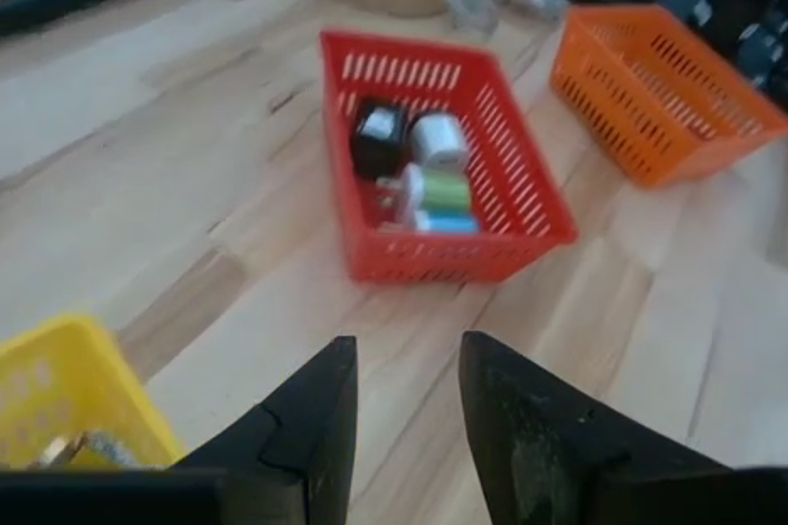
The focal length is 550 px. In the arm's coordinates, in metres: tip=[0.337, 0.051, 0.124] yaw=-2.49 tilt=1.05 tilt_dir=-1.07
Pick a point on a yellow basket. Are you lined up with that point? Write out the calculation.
Yellow basket: pixel (51, 387)
Going straight down, the gripper lands at: (308, 524)
Error right in the picture ≈ -0.098 m
Error up in the picture ≈ 0.030 m
Picture right, in the arm's axes = (cos(yaw), sin(yaw)) = (cos(-2.49), sin(-2.49)) = (-0.795, -0.606)
Picture up, in the arm's axes = (-sin(yaw), cos(yaw)) = (0.606, -0.795)
Move = error right × picture right + error up × picture up = -0.098 × (-0.795, -0.606) + 0.030 × (0.606, -0.795) = (0.096, 0.036) m
Target = tip + move = (0.337, 0.051) + (0.096, 0.036) = (0.433, 0.087) m
Length of the move = √(0.096² + 0.036²) = 0.103 m
Lined up (within 0.02 m)? 0.103 ≥ 0.02, so no
